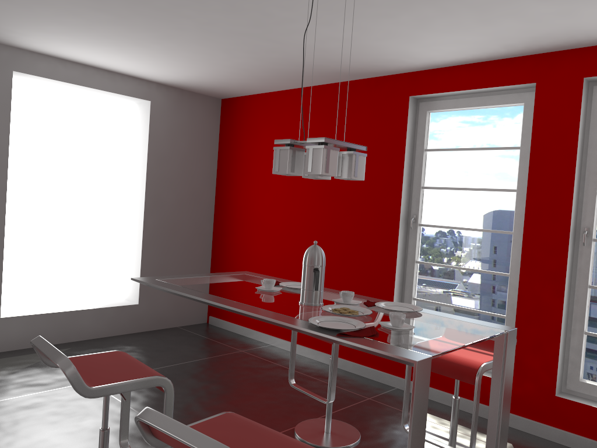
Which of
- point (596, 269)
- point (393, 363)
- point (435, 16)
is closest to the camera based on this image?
point (435, 16)

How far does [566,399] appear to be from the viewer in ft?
11.1

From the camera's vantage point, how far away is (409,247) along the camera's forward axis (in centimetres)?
435

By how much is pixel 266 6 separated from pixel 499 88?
6.03 ft

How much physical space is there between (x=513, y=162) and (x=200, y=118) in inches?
134

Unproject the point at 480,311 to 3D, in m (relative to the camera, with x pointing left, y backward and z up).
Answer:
(-1.38, -3.93, -0.67)

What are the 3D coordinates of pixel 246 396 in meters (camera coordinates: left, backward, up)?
(0.39, -3.84, -1.28)

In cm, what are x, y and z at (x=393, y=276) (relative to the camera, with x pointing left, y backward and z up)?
(-79, -432, -44)

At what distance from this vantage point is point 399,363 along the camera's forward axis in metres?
4.27

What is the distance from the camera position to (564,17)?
2913 millimetres

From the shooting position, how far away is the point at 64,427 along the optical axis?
3.13 metres

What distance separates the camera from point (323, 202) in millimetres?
4861

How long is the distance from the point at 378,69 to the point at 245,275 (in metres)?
2.17

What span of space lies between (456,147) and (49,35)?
3.27m

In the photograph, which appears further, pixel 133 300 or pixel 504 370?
pixel 133 300

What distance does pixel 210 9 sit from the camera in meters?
3.16

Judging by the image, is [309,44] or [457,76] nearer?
[309,44]

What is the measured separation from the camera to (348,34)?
3.44 meters

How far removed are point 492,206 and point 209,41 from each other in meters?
2.44

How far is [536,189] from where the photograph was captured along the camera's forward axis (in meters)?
3.55

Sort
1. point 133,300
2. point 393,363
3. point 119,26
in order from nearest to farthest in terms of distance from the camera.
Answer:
point 119,26, point 393,363, point 133,300

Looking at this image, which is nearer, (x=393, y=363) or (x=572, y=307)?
(x=572, y=307)

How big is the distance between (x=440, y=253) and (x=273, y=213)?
6.09 feet
